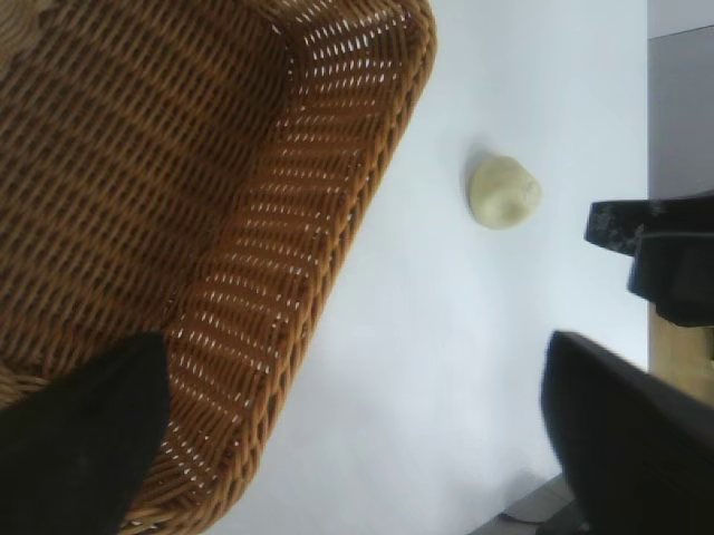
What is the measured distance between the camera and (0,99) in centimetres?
24.6

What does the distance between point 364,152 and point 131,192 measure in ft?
0.38

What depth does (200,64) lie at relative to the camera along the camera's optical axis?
0.988 feet

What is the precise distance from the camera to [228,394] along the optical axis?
26.3cm

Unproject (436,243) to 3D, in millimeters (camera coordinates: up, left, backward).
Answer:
(7, -58, -453)

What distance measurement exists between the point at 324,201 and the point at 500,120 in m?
0.26

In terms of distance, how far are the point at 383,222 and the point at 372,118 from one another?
0.419 ft

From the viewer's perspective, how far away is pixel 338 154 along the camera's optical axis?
29.9cm

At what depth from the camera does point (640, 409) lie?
0.287 feet

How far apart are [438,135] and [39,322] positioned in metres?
0.30

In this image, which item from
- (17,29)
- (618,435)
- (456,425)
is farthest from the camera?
(456,425)

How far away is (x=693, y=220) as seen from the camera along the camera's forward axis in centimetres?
24.8

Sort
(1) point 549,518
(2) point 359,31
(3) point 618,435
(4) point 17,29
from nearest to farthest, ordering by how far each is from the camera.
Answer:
(3) point 618,435, (4) point 17,29, (2) point 359,31, (1) point 549,518

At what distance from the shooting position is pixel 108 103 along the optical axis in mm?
277

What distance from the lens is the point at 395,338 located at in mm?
432

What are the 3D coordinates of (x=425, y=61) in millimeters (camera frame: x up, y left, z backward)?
(99, -32, -300)

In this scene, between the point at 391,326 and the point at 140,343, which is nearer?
the point at 140,343

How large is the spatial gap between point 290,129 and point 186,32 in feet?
0.24

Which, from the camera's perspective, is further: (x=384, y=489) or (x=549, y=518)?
(x=549, y=518)

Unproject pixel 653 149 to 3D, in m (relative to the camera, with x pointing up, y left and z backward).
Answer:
(0.117, -0.331, -0.663)

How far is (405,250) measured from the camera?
1.416ft

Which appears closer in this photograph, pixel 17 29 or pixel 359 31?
pixel 17 29
